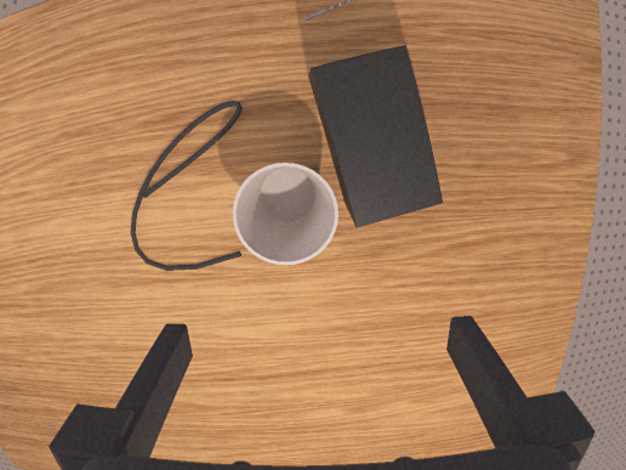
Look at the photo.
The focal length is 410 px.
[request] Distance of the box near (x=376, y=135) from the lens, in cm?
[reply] ~32.2 cm
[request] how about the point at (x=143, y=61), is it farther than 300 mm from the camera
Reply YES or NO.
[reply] YES
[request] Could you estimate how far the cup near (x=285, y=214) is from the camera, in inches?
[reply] ~17.1 in
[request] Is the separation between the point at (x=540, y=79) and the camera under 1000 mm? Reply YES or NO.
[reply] YES
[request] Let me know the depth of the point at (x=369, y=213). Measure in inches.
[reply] ~13.5 in
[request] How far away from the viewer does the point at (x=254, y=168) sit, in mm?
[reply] ~421 mm
